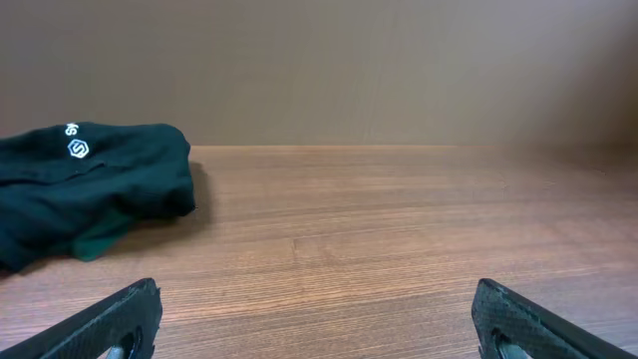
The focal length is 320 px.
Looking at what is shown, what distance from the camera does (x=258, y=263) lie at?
34.6 centimetres

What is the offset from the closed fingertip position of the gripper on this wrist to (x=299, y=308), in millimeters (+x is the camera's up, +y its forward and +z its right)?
(-85, 205, -18)

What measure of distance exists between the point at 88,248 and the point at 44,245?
36mm

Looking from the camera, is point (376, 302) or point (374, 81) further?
point (374, 81)

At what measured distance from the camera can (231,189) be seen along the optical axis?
0.471 metres

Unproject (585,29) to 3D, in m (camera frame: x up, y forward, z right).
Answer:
(0.300, 0.635, 0.528)

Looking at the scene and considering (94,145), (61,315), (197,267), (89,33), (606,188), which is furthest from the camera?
(606,188)

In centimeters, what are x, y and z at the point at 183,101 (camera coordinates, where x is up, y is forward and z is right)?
(13.5, 54.9, -23.1)

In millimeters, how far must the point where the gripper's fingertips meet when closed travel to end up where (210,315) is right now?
228

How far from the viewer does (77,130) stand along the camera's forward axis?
0.401 metres

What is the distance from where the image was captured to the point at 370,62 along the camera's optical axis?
1.911ft

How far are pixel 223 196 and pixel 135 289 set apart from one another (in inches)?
14.83

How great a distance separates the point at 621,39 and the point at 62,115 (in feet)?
3.505

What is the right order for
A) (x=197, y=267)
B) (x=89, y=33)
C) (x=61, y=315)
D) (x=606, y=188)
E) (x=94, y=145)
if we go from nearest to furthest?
(x=61, y=315) < (x=197, y=267) < (x=94, y=145) < (x=89, y=33) < (x=606, y=188)

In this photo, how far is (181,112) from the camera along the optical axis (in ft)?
1.834

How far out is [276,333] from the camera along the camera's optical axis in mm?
275

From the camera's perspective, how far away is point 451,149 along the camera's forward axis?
69.0 cm

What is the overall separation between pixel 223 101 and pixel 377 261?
15.09 inches

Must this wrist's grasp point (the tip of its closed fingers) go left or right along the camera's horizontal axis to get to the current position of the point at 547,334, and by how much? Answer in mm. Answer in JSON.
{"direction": "right", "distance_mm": 47}

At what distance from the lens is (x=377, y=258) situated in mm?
369

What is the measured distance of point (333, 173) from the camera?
1.783 feet

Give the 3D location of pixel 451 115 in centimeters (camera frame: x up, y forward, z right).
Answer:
(13.8, 67.7, 27.6)

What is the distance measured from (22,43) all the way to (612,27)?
40.88 inches

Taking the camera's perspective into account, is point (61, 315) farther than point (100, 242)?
No

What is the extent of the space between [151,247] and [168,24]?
0.342 meters

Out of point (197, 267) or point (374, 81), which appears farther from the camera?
point (374, 81)

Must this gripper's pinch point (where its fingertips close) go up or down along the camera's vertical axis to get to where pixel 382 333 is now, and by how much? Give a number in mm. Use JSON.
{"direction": "down", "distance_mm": 101}
